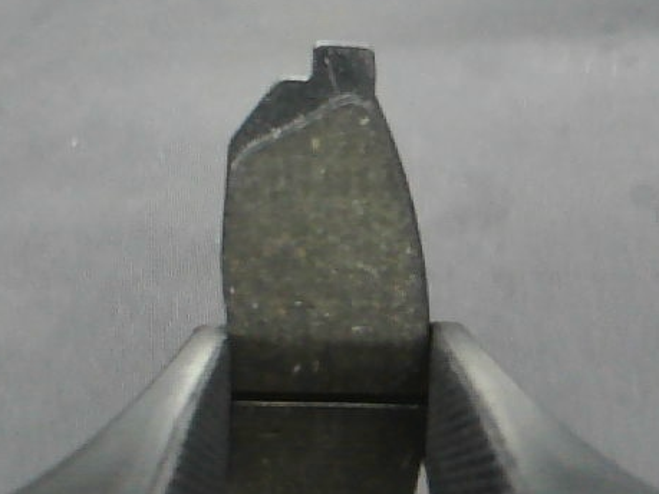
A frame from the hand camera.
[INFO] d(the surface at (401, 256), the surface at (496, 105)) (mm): 451
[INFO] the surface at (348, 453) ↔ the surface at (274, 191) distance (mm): 54
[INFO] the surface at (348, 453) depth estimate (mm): 132
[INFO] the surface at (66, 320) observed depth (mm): 433
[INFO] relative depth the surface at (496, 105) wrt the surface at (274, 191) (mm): 446
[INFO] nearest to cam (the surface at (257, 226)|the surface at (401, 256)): surface at (257, 226)
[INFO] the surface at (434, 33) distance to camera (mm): 643
